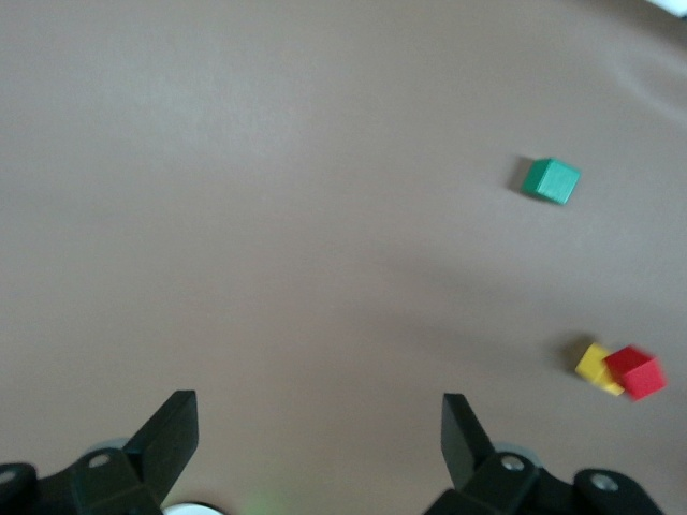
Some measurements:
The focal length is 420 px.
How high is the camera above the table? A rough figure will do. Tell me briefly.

The camera is at 0.62 m.

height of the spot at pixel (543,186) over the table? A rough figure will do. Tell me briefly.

Its height is 0.04 m.

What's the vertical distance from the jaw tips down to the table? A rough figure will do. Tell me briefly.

The tips are 0.47 m up.

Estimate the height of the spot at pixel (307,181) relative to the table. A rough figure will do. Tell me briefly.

It's 0.00 m up.

